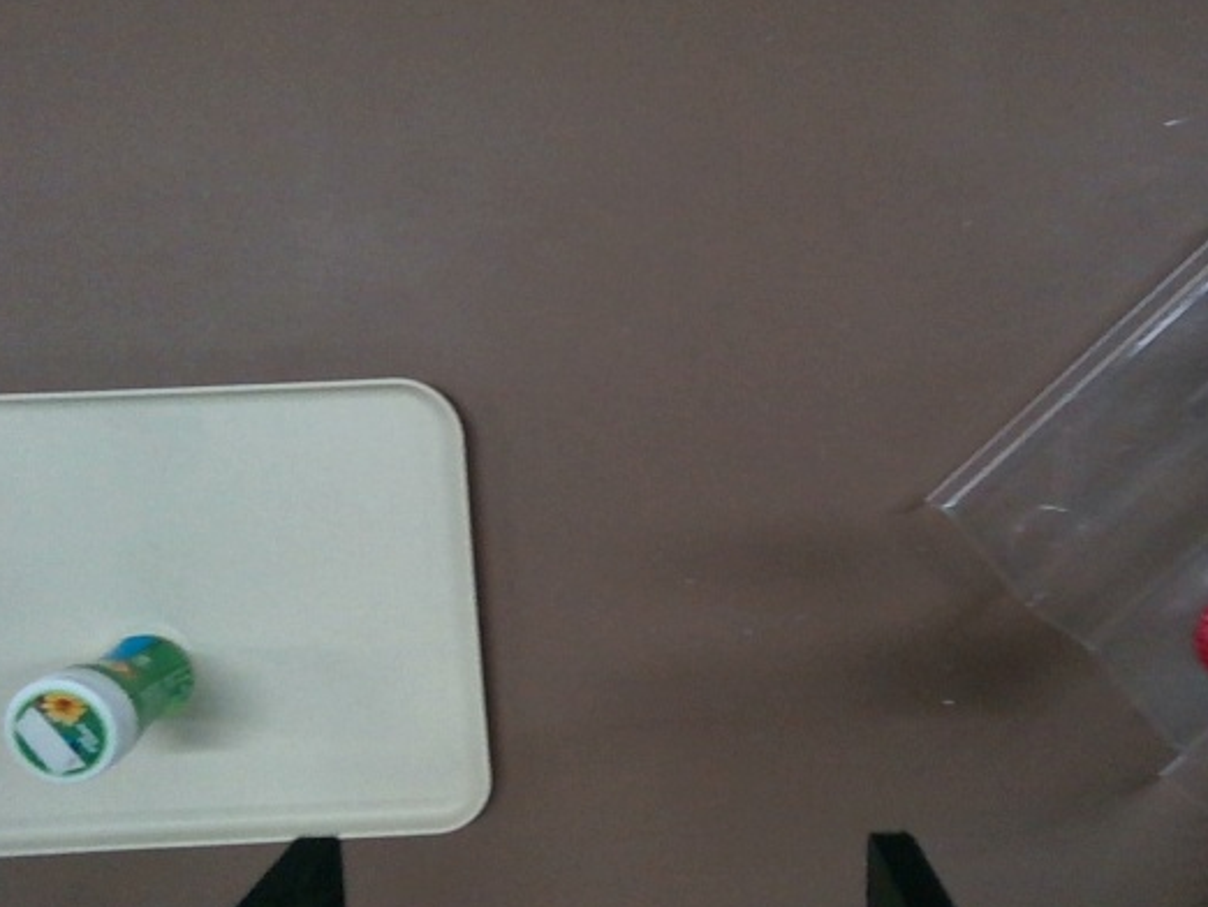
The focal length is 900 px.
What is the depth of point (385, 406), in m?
0.493
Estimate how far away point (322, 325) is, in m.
0.486
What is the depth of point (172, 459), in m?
0.494
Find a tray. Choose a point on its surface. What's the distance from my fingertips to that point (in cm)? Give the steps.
Where the fingertips would meet: pixel (609, 839), depth ≈ 15.5 cm
Tray: pixel (308, 556), depth ≈ 50.6 cm
Ahead = object depth − fingertip depth = 50.6 − 15.5 = 35.1 cm
Right of the fingertips ≈ -19.3 cm
Down from the fingertips ≈ -4.0 cm
Straight-line distance = √(ahead² + right² + down²) = √(35.1² + (-19.3)² + (-4.0)²) = 40.3 cm
